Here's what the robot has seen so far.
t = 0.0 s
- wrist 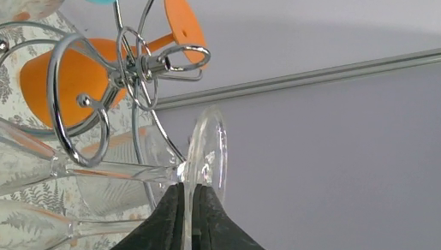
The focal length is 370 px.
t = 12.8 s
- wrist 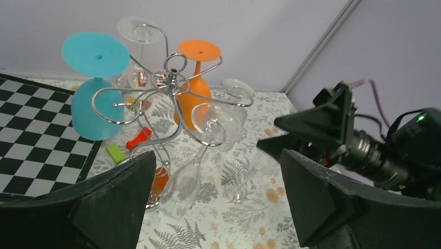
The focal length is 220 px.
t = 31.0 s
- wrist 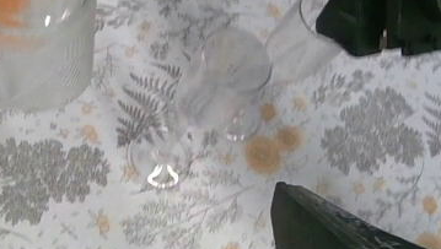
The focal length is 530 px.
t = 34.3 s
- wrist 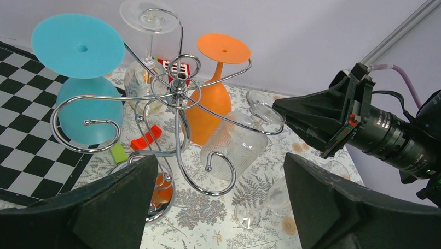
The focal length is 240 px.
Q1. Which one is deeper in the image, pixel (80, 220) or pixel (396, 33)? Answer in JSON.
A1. {"answer": "pixel (396, 33)"}

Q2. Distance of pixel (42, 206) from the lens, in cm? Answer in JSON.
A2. {"answer_cm": 7.0}

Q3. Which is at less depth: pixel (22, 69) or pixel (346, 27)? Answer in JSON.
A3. {"answer": "pixel (22, 69)"}

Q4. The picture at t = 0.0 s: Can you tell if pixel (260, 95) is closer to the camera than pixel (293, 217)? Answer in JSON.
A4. {"answer": false}

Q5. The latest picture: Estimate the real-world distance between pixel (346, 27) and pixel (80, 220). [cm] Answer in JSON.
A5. {"answer_cm": 83.9}

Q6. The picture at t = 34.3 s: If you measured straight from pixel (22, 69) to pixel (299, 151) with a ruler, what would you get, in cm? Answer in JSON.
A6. {"answer_cm": 76.3}

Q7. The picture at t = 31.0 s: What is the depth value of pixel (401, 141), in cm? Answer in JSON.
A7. {"answer_cm": 68.1}

